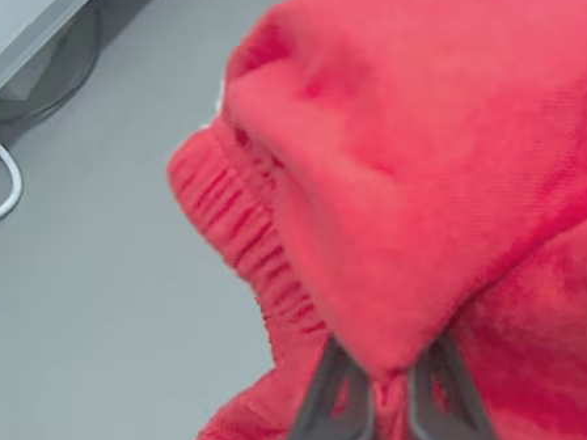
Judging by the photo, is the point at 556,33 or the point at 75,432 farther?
the point at 75,432

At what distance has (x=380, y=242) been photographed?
0.085 m

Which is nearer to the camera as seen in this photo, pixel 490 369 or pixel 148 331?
pixel 490 369

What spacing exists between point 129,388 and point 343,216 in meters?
0.423

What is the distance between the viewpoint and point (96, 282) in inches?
20.88

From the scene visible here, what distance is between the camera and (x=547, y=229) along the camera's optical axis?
0.086m

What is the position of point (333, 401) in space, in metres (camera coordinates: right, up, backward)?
(0.005, -0.024, -0.082)

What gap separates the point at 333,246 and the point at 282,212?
17 mm

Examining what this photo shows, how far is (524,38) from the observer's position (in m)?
0.092

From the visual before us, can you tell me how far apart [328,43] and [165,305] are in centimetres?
41.8

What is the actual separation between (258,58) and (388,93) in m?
0.035

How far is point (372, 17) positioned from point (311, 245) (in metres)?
0.038

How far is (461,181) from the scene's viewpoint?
0.086 meters

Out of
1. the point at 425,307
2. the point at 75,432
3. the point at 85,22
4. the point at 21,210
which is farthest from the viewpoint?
the point at 85,22

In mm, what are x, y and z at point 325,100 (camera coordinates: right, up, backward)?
(6, 19, -106)

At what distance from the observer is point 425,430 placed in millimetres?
72

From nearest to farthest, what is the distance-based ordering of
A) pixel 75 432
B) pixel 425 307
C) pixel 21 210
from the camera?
pixel 425 307
pixel 75 432
pixel 21 210

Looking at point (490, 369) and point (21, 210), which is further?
point (21, 210)

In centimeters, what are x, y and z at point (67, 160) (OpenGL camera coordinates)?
(-19.2, 5.0, -60.6)

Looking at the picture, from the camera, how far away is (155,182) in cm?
56.4

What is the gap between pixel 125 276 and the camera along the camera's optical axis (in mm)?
525

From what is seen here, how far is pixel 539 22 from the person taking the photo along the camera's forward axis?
0.305 ft
